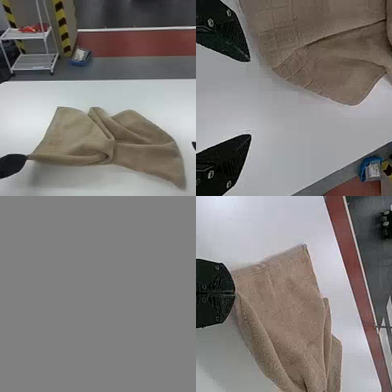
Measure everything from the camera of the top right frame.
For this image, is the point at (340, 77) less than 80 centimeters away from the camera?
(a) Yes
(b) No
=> a
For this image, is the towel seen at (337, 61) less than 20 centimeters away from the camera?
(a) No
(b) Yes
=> a
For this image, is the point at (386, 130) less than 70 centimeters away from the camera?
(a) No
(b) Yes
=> b
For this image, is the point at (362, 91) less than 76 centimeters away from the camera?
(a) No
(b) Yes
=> b
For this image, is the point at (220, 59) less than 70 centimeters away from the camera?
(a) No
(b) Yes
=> b
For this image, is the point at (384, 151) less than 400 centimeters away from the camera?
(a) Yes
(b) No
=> a
